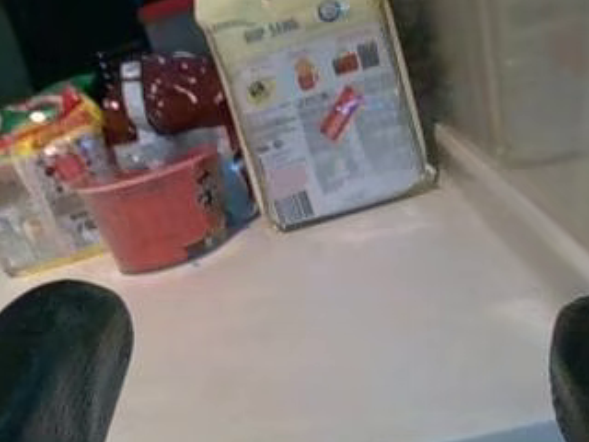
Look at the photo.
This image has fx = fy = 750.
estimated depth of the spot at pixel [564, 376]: 3.9 inches
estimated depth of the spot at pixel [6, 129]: 29.8 inches
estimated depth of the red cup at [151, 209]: 23.3 inches
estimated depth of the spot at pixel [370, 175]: 23.7 inches
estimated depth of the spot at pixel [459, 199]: 22.2 inches
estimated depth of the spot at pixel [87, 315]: 3.5 inches
